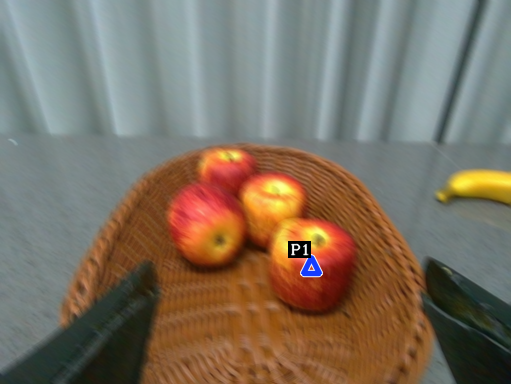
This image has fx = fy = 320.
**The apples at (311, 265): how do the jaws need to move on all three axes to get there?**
Along the gripper's own axes, the apples at (311, 265) is offset from the fingertips by 3.2 centimetres right, 8.8 centimetres down and 9.7 centimetres forward.

